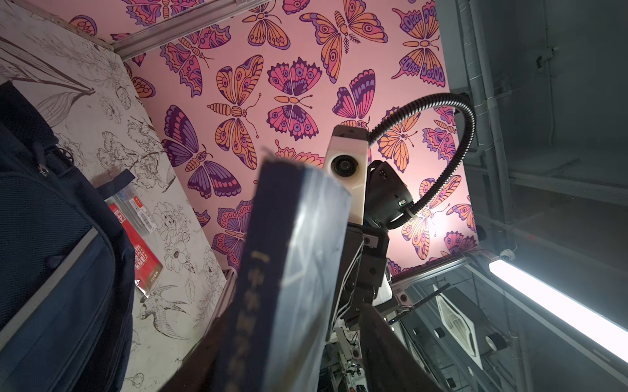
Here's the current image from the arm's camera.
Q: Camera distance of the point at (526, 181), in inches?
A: The point at (526, 181) sits about 80 inches away.
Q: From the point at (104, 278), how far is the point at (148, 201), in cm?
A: About 27 centimeters apart.
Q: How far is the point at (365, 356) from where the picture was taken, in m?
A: About 0.09 meters.
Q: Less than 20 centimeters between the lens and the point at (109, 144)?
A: Nope.
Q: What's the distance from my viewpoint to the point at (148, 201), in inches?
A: Somewhere near 20 inches.
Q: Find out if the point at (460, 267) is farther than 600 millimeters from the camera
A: Yep.
